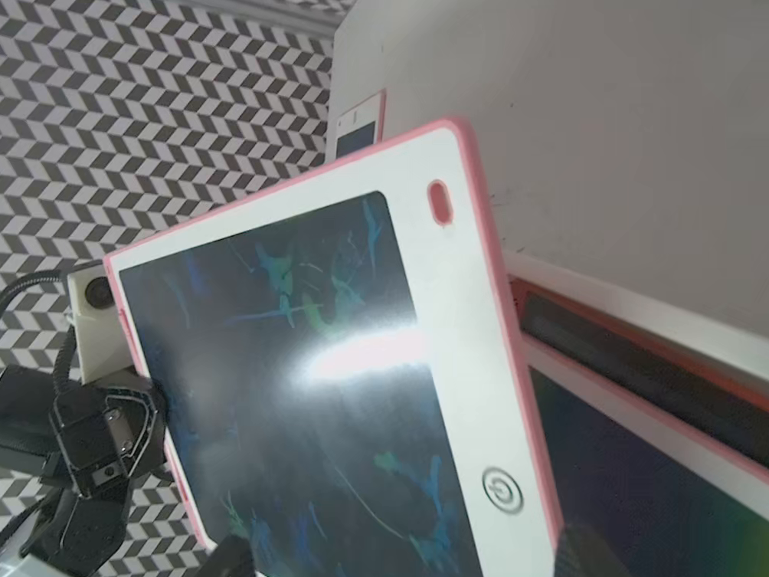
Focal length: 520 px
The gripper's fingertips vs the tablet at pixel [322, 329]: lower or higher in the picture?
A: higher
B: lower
B: lower
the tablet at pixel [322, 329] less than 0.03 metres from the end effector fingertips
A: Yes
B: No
B: No
